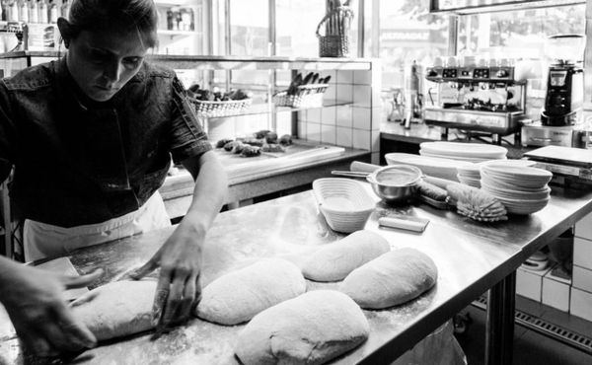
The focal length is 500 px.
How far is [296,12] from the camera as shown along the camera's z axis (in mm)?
5383

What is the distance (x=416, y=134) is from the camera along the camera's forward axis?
3.53m

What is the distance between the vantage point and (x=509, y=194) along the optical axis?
1591mm

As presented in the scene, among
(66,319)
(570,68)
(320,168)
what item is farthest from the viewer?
(320,168)

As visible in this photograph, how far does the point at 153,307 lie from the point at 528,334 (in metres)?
2.37

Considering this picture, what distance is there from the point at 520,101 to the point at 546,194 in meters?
1.70

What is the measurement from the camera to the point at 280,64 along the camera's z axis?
296cm

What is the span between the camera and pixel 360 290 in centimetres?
108

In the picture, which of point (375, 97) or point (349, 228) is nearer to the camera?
point (349, 228)

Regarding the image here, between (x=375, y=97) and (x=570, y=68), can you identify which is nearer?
(x=570, y=68)

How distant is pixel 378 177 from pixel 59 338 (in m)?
1.26

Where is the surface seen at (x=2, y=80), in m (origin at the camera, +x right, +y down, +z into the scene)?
(-0.75, -0.26, 1.27)

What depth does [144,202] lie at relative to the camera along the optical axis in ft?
5.27

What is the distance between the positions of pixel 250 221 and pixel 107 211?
0.45 metres

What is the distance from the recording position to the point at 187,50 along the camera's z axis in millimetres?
6527

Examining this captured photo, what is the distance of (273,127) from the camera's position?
178 inches

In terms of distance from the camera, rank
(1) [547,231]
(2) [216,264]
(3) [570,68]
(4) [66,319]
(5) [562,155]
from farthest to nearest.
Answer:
(3) [570,68]
(5) [562,155]
(1) [547,231]
(2) [216,264]
(4) [66,319]

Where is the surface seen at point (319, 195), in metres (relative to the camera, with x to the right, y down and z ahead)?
(0.08, 0.05, 1.69)

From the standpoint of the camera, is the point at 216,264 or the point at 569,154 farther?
the point at 569,154

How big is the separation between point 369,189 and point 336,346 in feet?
3.89

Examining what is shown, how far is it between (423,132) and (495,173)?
208cm

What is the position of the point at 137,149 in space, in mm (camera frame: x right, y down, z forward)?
(-456, -95, 1432)

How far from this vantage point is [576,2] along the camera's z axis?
3.00m
